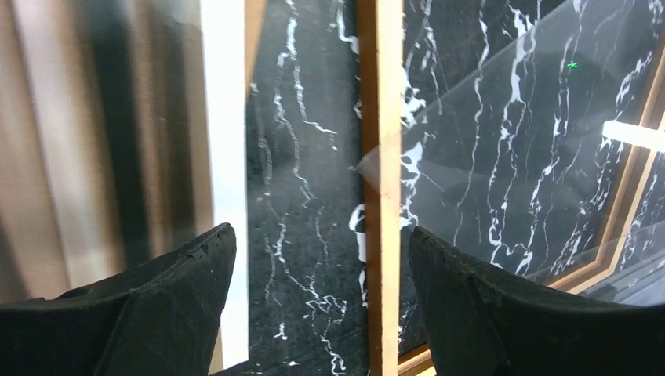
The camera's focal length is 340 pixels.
Measured from the camera, the farther of the spot at pixel (382,66) and the spot at pixel (589,25) is the spot at pixel (589,25).
Between the spot at pixel (38,142) and the spot at pixel (441,97), the one more in the foreground is the spot at pixel (38,142).
The 3D distance between the spot at pixel (78,355) and the spot at pixel (382,66) comes to 0.164 m.
The z-distance from the camera to the spot at pixel (459,218) is 0.276 m.
Looking through the camera, the spot at pixel (78,355) is about 0.057 m away.
In camera coordinates, the spot at pixel (363,135) has a depth of 0.204 m.
The real-world distance between the spot at pixel (363,135) and the spot at pixel (441,97) is approximately 0.064 m.
